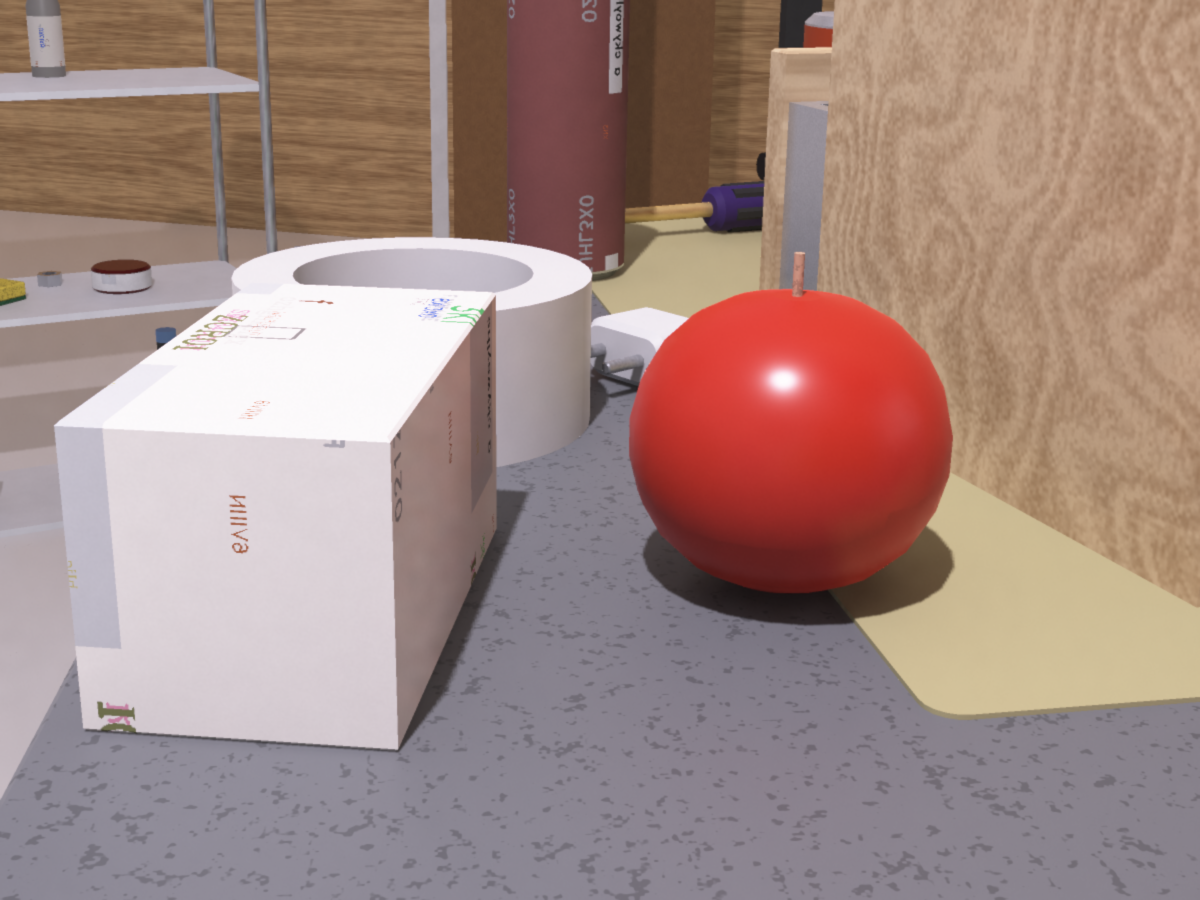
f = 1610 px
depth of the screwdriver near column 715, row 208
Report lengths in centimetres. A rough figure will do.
81 cm

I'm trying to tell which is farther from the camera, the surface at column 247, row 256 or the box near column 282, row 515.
The surface at column 247, row 256

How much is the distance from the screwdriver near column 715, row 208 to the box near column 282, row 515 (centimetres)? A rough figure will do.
54 cm

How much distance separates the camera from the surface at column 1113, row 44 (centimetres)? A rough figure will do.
39 cm

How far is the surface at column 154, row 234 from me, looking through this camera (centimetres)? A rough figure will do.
431 cm

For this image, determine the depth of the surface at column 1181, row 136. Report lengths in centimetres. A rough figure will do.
38 cm

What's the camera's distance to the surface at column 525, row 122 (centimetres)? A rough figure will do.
69 cm

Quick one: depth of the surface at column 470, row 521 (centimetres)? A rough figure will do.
39 cm

